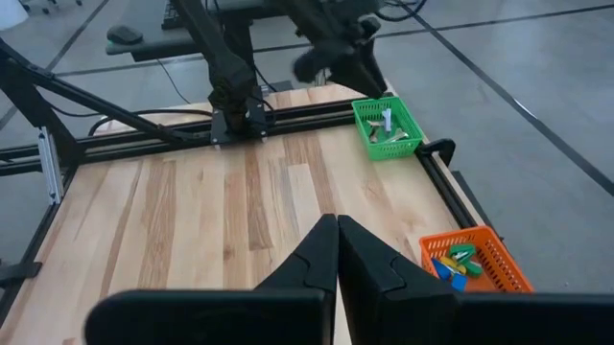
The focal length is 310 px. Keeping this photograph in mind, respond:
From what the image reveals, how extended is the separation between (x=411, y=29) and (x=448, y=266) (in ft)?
10.520

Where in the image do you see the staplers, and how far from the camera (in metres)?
(452, 265), 0.461 metres

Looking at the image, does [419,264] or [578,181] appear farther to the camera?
[578,181]

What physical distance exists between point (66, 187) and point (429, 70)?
8.454 ft

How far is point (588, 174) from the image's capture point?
1709 millimetres

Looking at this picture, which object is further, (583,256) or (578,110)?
(578,110)

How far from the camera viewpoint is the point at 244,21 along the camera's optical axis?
963mm

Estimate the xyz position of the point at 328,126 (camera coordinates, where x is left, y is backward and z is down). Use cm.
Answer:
(-5.0, -73.3, -11.0)

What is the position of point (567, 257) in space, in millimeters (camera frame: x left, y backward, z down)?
(-1164, -1382, 374)

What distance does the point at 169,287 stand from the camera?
481mm

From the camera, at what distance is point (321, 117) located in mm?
738

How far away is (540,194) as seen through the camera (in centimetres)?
163.2

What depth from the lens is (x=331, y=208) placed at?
0.571 metres

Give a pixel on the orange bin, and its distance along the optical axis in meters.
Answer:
[471, 261], 0.472 meters

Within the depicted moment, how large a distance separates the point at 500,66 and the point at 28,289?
3070mm

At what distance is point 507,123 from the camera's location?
6.708ft

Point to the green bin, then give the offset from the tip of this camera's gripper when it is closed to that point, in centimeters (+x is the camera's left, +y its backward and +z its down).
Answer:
(386,128), offset (-16.4, -58.1, -11.8)

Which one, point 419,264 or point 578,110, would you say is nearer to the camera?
point 419,264

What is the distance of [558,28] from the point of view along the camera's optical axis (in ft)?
9.709

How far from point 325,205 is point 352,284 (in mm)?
497
